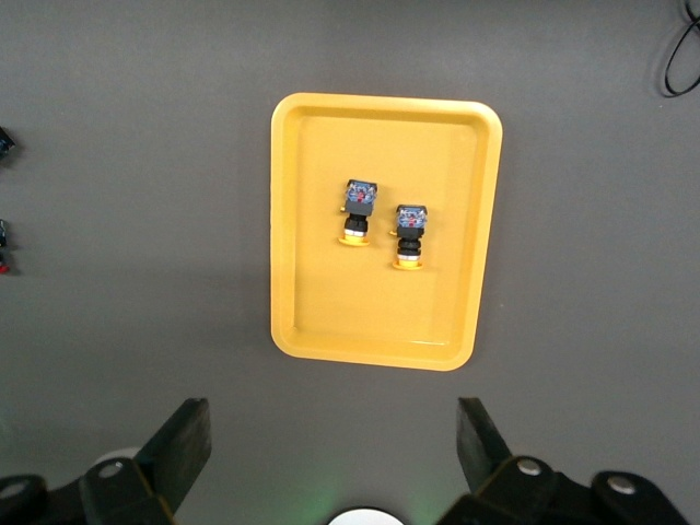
camera range to point <234, 305> ... 59.0 centimeters
point <109, 338> camera distance ... 62.4 centimeters
depth of the tray ... 57.9 centimeters
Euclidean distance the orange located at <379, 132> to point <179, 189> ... Not found
